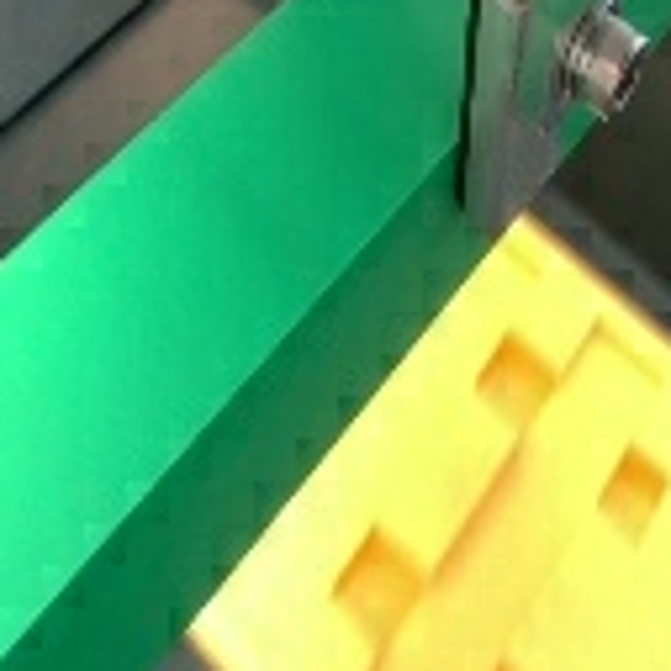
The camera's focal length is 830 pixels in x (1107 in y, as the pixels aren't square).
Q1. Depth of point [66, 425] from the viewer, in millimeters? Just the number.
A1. 115

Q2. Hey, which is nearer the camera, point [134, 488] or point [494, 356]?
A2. point [134, 488]

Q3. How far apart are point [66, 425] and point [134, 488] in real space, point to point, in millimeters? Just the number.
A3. 13

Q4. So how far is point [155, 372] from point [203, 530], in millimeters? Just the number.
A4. 21

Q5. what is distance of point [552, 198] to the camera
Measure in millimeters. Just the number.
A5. 508

